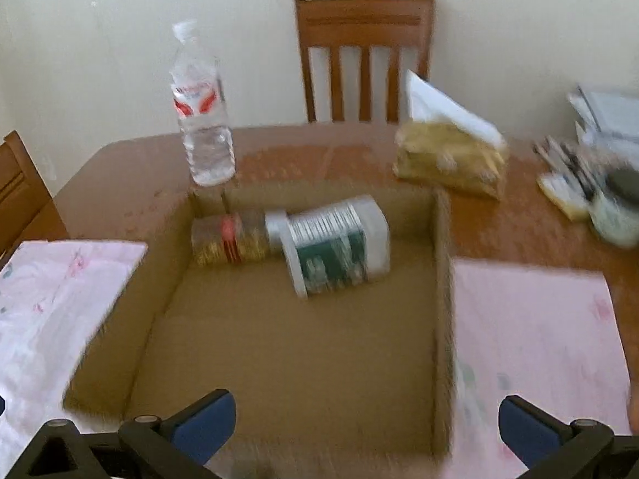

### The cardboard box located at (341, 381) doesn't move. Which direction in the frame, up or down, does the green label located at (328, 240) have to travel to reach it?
Down

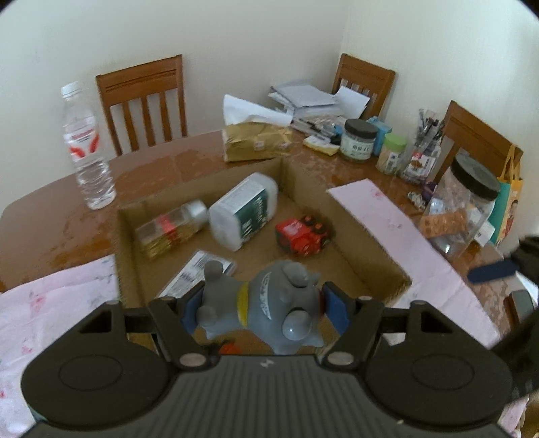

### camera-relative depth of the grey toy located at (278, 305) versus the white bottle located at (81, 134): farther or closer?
Closer

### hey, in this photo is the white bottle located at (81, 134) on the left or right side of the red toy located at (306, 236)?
Left

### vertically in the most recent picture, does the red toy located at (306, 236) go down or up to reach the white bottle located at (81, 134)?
Up

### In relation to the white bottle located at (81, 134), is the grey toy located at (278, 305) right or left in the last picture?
Right

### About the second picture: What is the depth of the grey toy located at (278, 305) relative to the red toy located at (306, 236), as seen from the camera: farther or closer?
Closer

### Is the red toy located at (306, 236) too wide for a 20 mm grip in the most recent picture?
Yep

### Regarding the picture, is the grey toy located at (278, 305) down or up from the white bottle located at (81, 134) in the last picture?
Down

